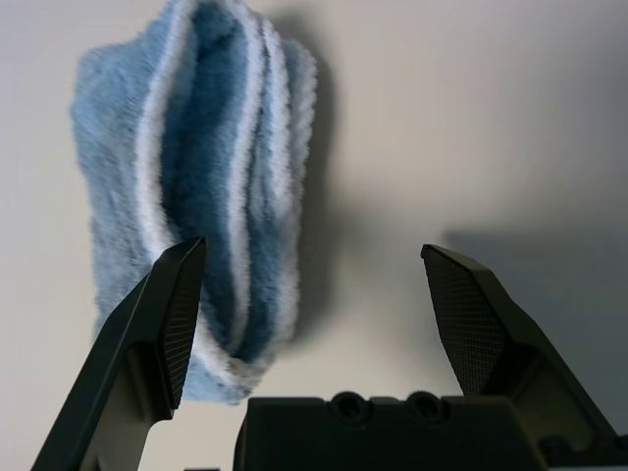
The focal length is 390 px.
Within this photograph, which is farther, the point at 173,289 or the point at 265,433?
the point at 173,289

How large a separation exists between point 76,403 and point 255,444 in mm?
35

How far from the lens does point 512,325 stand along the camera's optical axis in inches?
3.53

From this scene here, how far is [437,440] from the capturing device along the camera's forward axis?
0.198 ft

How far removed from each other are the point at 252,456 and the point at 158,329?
0.04 metres

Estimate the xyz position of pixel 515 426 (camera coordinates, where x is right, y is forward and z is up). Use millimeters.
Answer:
(34, 62, -31)

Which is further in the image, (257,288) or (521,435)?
(257,288)

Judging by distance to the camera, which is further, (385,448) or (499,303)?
(499,303)

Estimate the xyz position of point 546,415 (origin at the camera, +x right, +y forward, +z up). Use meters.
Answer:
(0.051, 0.081, -0.039)

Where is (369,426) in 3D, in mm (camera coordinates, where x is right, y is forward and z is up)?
(10, 62, -31)

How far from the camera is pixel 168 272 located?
0.10 m

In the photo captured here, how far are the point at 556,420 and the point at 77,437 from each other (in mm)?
91

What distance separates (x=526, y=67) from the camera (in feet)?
0.49

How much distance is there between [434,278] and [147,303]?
90 millimetres

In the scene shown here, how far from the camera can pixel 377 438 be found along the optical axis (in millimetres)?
61

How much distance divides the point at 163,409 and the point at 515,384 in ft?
0.28

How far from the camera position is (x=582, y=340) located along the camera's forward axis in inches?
5.49

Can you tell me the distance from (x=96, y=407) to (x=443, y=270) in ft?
0.33

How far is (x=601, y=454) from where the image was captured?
6.8cm

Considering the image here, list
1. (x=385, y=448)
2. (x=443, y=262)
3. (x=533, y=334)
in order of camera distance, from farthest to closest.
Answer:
(x=443, y=262)
(x=533, y=334)
(x=385, y=448)

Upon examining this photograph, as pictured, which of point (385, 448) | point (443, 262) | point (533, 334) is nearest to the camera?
point (385, 448)

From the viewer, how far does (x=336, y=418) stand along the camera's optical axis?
63mm

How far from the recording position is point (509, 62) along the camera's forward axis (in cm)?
15.3
